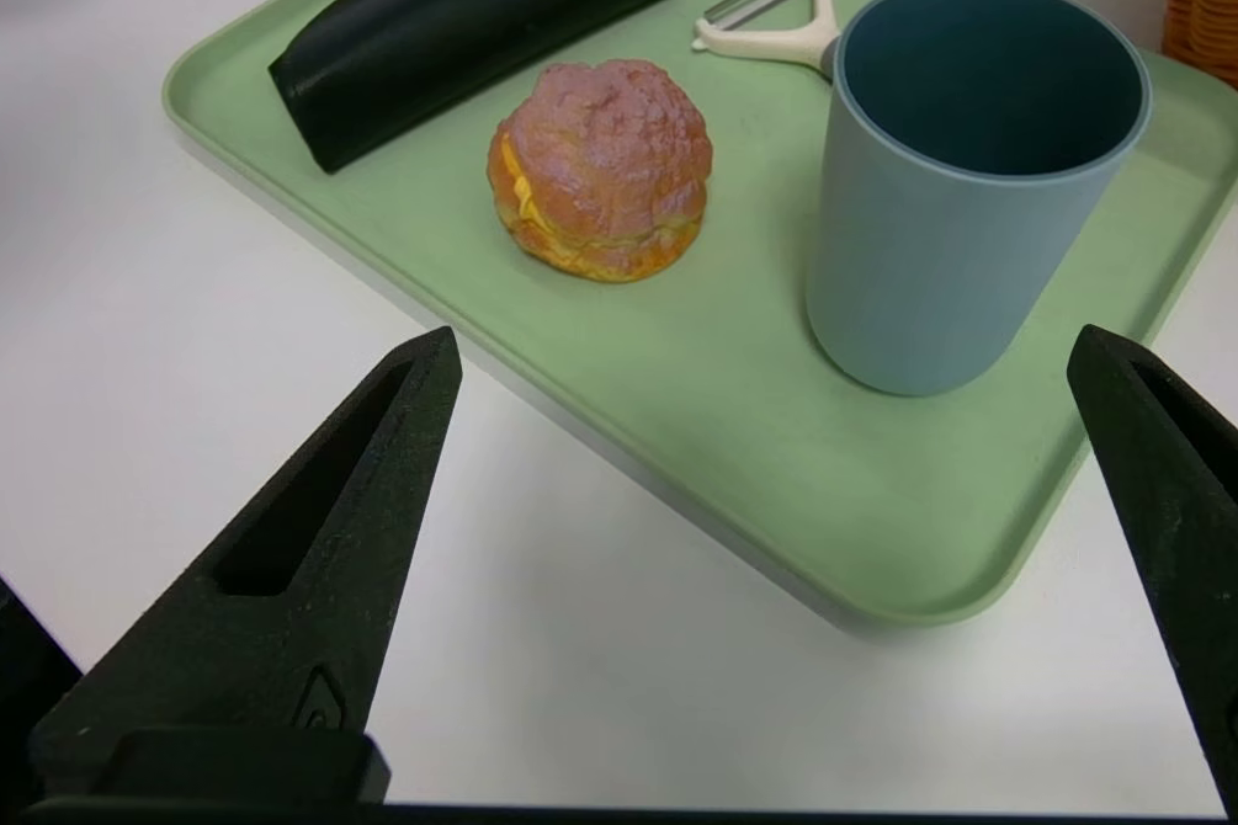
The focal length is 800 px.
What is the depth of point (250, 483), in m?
0.25
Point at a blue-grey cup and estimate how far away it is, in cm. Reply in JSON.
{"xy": [989, 108], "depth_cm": 22.5}
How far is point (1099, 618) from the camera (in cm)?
22.4
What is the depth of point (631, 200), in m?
0.25
